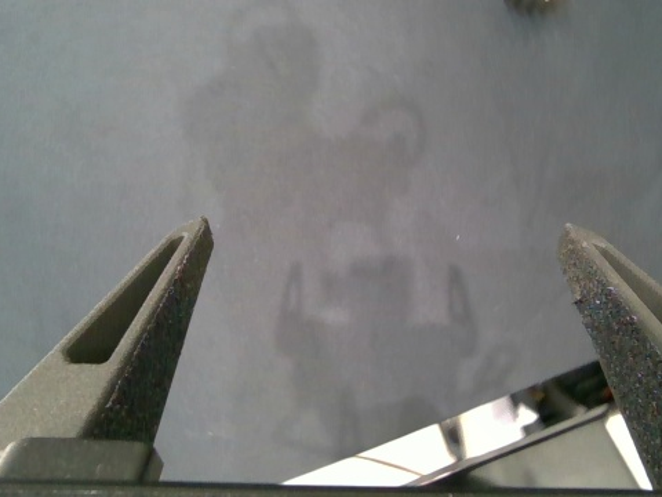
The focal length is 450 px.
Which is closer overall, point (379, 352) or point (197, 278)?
point (197, 278)

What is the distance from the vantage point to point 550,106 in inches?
11.70

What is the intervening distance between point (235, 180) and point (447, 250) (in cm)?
15.2

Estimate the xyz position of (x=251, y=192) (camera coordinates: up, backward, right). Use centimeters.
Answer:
(3.8, -30.8, -5.4)

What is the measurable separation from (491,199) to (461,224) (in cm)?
2.7

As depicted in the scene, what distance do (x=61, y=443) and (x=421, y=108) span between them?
286mm

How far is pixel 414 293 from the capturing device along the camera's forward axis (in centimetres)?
30.3

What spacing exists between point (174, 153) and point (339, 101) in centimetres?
11.9

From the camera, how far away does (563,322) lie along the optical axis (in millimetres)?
297

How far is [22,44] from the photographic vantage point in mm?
315

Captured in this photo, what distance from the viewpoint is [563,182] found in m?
0.297

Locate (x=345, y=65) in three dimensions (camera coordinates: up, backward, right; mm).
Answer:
(125, -304, 10)

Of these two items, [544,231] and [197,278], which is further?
[544,231]

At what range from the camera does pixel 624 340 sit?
0.091 metres

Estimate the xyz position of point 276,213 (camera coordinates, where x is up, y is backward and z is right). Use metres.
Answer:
(0.024, -0.307, -0.037)

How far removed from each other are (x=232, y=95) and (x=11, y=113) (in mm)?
155

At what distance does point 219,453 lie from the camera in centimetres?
31.1

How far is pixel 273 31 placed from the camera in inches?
12.05

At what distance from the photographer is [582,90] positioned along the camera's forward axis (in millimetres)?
296

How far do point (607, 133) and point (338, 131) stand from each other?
0.183 meters

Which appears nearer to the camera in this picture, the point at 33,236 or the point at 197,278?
the point at 197,278
